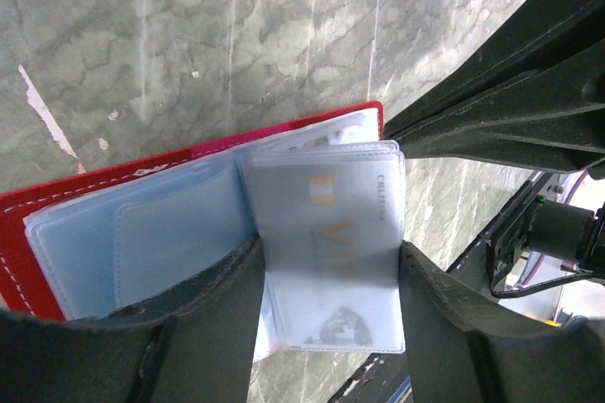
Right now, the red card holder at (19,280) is 3.9 in from the gripper tips.
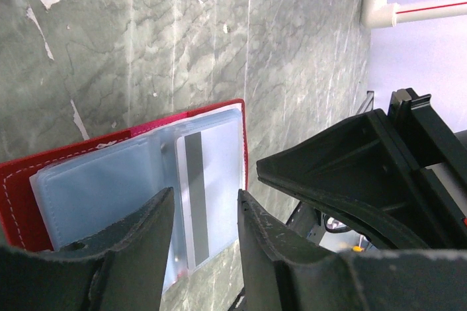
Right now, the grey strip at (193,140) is 1.2 in from the gripper tips.
